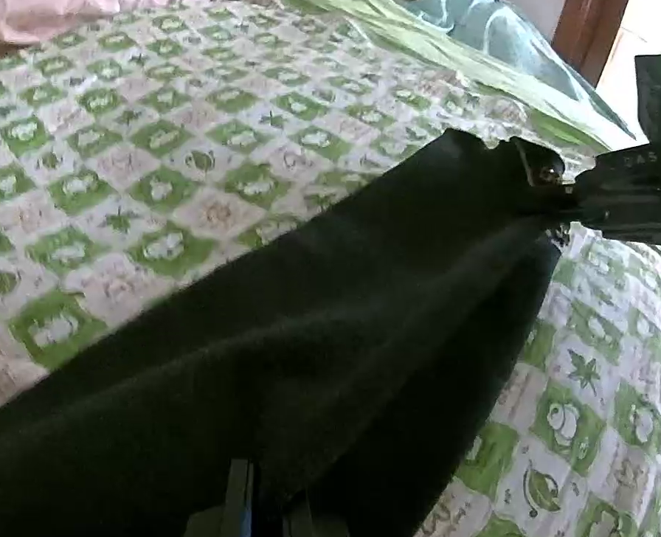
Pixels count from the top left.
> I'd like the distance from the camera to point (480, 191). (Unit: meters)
0.298 meters
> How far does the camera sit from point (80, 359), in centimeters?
17.8 centimeters
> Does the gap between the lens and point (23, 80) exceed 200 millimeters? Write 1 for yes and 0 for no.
1
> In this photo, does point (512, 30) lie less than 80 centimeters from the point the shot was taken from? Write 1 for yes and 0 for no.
0
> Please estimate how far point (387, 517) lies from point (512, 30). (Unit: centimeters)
160.9 centimeters
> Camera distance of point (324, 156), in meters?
0.336 meters
